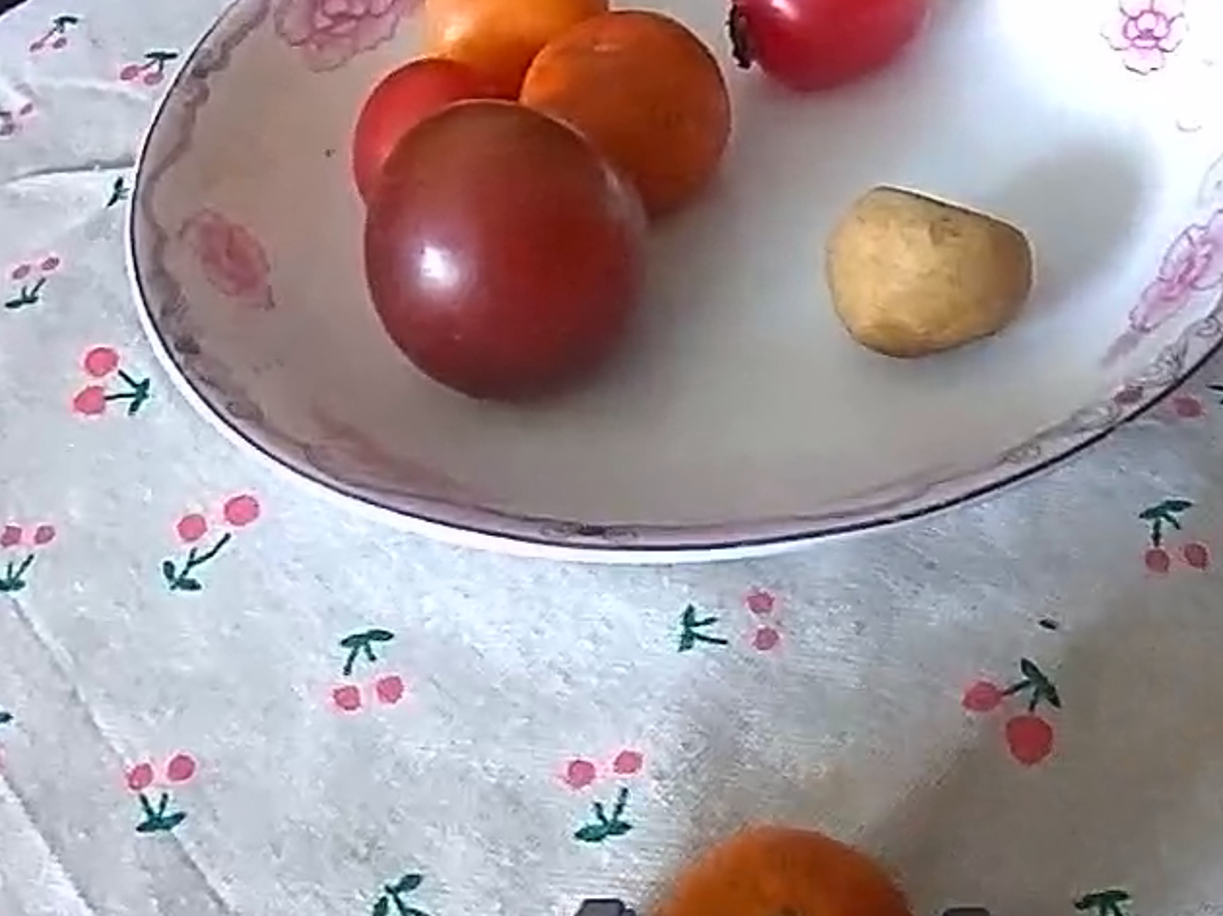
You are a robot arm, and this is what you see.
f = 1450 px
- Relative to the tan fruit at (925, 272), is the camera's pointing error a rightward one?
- no
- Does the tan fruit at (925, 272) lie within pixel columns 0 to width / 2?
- no
